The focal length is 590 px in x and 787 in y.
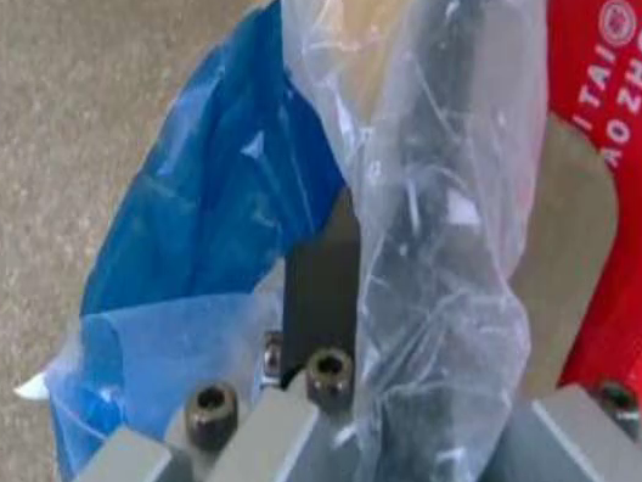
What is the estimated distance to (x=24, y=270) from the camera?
0.417 meters

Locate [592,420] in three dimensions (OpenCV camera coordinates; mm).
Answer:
(40, 20, 88)

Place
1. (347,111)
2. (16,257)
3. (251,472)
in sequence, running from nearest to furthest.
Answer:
1. (251,472)
2. (347,111)
3. (16,257)

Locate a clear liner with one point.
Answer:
[422, 153]

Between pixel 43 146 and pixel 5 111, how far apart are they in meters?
0.036

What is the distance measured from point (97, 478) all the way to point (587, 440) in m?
0.068

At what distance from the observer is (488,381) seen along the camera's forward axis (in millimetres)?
94

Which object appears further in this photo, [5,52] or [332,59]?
[5,52]

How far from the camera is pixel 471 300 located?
9.6cm

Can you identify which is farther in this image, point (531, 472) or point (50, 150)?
point (50, 150)

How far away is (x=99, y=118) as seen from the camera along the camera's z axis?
462 mm

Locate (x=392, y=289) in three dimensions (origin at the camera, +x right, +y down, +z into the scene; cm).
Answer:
(1.2, 0.6, 9.7)

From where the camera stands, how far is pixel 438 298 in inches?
3.78

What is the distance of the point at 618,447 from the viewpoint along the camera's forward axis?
0.082 metres

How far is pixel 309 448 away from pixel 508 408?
33 millimetres

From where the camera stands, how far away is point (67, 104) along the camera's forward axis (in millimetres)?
459

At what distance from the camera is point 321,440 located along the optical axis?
90 mm
